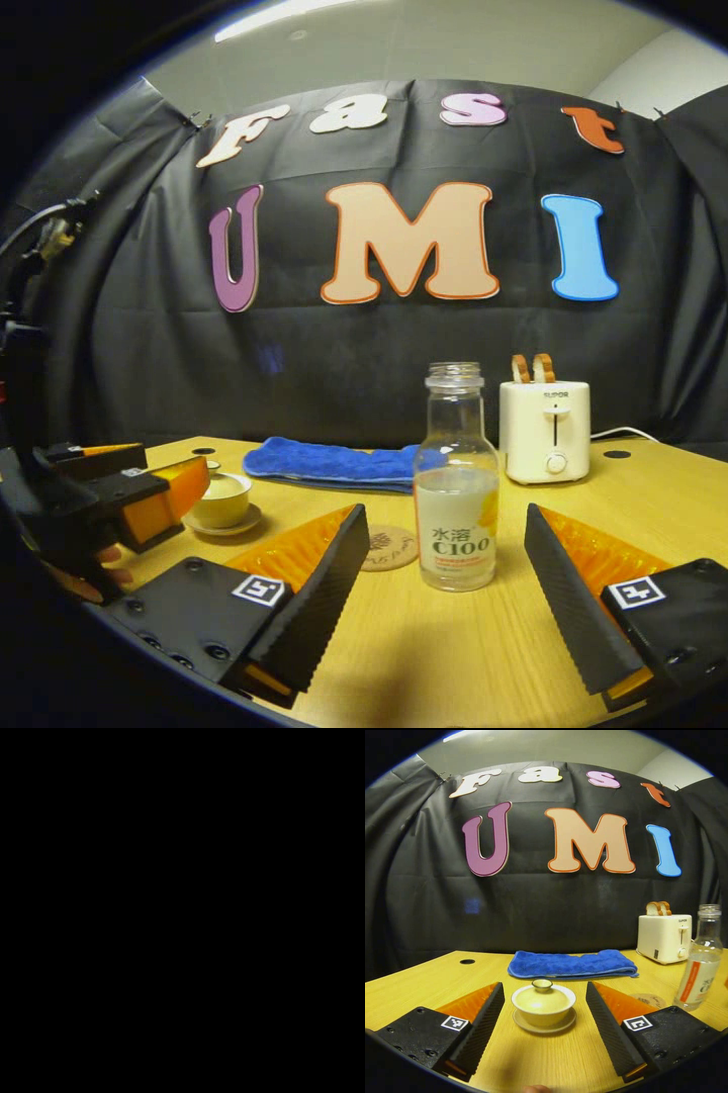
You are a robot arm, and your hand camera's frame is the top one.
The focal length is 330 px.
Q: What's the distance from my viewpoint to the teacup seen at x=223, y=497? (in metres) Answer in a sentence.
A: The teacup seen at x=223, y=497 sits about 0.321 m away.
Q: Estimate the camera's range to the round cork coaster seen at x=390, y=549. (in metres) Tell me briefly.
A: About 0.307 m from the camera.
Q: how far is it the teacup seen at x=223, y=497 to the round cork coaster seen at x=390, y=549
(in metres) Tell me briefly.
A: Just about 0.200 m.
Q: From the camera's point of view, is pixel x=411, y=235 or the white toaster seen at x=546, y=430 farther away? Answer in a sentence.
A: Pixel x=411, y=235 sits farther back.
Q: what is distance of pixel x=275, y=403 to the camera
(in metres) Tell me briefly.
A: Depth: 0.834 m.
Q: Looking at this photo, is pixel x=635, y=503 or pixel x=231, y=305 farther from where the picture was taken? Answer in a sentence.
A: Pixel x=231, y=305 is further.
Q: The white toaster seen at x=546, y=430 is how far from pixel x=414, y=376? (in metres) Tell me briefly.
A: About 0.362 m apart.
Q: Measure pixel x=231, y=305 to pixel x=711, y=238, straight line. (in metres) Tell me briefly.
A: Just about 1.440 m.
